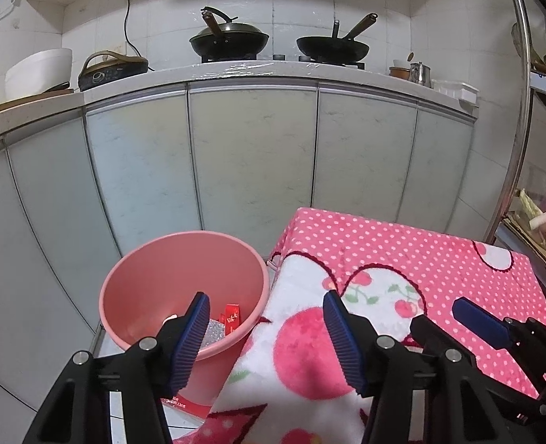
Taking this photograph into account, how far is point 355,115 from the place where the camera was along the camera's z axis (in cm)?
71.8

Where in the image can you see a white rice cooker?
[38, 73]

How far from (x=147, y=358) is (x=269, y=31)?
1.366m

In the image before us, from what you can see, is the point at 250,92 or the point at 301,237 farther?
the point at 250,92

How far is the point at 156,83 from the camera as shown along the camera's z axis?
0.578 meters

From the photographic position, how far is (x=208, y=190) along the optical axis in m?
0.796

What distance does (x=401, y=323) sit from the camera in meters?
0.234

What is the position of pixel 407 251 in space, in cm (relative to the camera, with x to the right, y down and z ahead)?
(21.3, 4.4, 34.4)

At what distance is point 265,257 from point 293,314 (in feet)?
2.386

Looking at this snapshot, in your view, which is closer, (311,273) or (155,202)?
(311,273)

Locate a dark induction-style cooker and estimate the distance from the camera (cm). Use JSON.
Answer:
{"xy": [111, 70], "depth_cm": 56.2}

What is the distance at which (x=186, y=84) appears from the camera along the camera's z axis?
0.608 m

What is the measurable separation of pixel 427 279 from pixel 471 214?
0.912 meters

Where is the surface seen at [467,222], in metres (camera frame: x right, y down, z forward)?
(0.921, -0.015, 0.889)

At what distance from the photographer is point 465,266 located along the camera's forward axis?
12.13 inches

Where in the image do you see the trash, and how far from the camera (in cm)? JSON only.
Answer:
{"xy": [230, 317], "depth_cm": 38.3}

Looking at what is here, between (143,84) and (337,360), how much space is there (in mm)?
798

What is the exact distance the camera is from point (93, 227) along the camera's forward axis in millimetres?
678

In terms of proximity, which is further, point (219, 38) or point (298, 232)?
point (219, 38)

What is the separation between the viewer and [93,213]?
68.4cm

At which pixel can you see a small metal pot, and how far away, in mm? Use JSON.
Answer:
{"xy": [419, 73], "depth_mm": 838}

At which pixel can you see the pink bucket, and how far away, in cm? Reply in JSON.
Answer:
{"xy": [151, 267], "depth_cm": 34.8}

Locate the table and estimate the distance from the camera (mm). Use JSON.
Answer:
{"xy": [448, 258], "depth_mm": 328}
